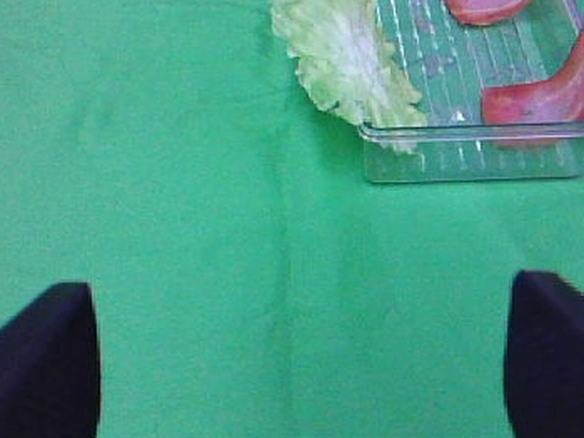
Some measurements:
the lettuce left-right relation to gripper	right
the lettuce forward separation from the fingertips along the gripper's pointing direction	0.305 meters
